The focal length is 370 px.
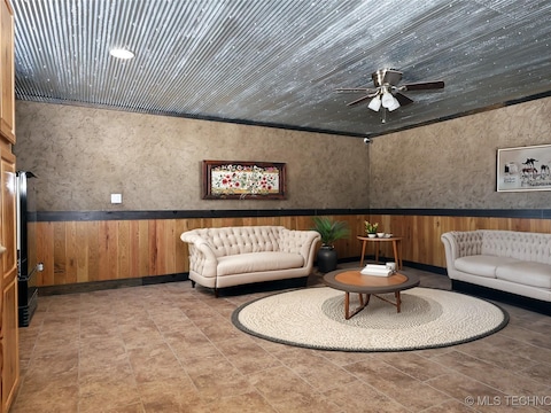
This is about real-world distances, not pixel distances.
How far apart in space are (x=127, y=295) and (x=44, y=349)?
69.4 inches

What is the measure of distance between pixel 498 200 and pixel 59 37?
18.2 ft

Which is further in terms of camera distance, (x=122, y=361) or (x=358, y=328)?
(x=358, y=328)

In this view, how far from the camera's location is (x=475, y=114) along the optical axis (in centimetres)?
550

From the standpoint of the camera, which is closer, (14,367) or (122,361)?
(14,367)

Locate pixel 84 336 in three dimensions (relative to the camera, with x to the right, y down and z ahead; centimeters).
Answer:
(-167, 114, 324)

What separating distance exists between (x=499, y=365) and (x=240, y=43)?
10.5ft

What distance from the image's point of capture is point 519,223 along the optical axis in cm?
499

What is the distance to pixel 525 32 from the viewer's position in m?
3.05

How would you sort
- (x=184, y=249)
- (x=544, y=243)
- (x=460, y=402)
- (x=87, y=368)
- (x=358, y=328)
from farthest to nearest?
1. (x=184, y=249)
2. (x=544, y=243)
3. (x=358, y=328)
4. (x=87, y=368)
5. (x=460, y=402)

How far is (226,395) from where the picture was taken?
2248 mm

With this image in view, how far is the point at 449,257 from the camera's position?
482 cm

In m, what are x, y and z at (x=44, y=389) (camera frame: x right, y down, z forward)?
(-1.45, 1.14, 2.32)

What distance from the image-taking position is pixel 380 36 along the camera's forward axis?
121 inches

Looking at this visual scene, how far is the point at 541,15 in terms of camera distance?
9.12ft

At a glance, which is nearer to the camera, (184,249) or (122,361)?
(122,361)

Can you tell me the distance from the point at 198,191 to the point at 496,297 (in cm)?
418

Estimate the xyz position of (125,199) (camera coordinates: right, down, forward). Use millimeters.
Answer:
(-2101, -105, 5217)

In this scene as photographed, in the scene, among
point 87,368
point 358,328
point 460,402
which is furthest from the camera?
point 358,328

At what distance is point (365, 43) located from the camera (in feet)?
10.5

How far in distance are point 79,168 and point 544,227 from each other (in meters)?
6.04

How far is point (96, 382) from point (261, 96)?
3.62m

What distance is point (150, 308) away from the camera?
412 cm
